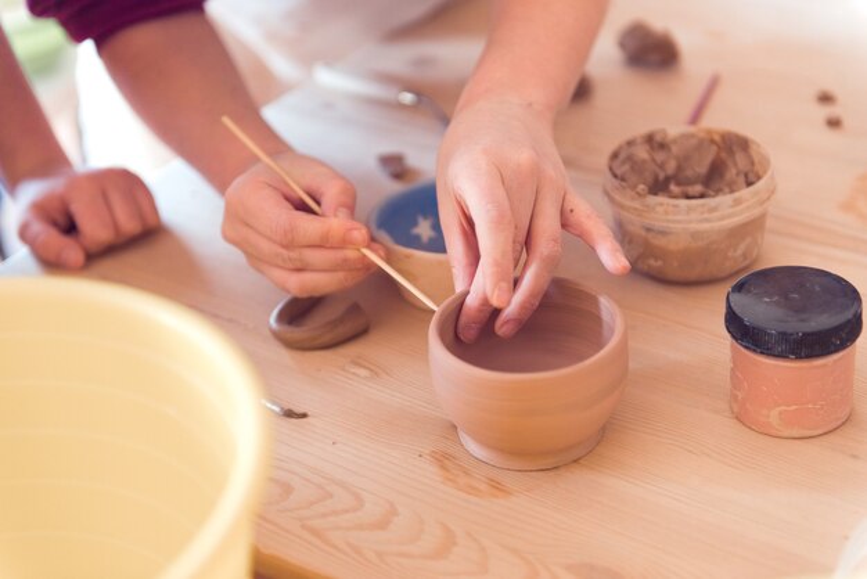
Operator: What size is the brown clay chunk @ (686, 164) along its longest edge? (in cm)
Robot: ~8.6cm.
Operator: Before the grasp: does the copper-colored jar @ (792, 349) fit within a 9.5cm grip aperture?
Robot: Yes.
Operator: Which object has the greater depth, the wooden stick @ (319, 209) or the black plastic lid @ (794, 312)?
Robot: The wooden stick.
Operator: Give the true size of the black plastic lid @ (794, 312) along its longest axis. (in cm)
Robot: ~6.7cm.
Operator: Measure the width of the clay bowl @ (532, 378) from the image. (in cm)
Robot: ~10.0cm.
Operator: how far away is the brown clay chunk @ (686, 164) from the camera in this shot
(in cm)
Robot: ~98.5cm.
